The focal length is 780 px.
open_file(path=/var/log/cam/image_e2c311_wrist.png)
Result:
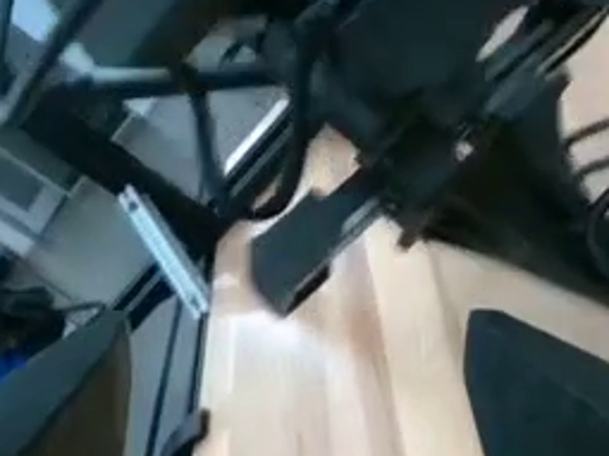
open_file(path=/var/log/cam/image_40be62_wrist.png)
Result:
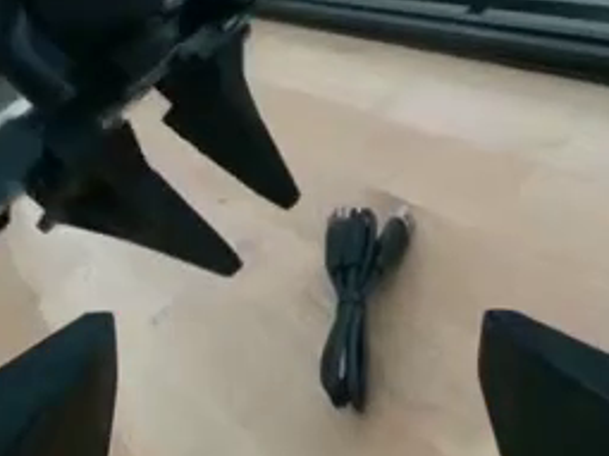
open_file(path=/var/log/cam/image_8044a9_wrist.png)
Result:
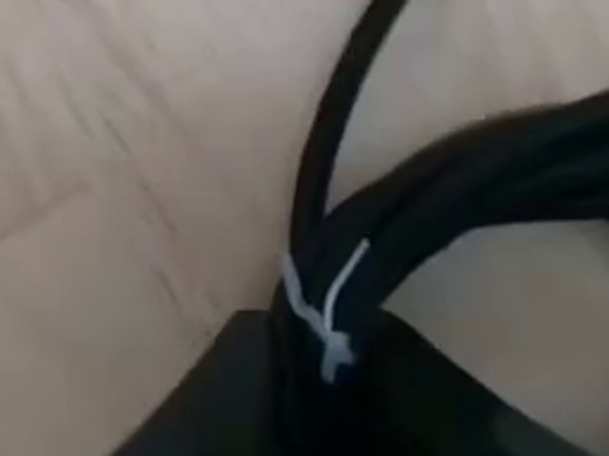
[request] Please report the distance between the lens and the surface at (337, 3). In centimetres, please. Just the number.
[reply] 11.1
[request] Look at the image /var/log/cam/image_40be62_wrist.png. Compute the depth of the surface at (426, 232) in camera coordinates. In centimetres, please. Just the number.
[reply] 39.1
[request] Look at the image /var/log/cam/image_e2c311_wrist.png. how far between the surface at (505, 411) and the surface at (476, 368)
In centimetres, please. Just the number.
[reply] 0.9
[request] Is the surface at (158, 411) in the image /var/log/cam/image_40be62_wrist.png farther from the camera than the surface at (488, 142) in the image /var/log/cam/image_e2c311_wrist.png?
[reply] Yes.
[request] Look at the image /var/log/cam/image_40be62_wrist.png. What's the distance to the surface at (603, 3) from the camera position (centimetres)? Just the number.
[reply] 216.1
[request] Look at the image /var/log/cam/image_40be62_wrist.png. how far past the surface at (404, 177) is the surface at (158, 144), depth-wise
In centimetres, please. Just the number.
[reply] 16.9
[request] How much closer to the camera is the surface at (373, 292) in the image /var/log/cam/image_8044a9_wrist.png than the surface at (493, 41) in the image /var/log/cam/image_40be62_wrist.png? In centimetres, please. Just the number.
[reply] 37.2
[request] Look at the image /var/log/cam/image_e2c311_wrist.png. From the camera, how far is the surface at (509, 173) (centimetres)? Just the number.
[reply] 27.1
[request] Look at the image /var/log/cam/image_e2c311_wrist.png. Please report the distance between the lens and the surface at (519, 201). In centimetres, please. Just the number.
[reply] 27.4
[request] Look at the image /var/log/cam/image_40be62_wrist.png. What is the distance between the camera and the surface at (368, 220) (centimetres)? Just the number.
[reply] 39.4
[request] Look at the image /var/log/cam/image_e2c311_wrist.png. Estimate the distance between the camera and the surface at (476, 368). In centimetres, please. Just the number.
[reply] 10.4
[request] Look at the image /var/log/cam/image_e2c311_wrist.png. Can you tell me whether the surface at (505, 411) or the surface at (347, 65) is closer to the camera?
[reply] surface at (505, 411)
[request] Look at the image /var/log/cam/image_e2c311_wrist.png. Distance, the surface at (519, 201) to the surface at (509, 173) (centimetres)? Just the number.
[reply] 1.1
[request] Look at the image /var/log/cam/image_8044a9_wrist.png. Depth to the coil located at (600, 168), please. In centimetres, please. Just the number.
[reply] 10.8
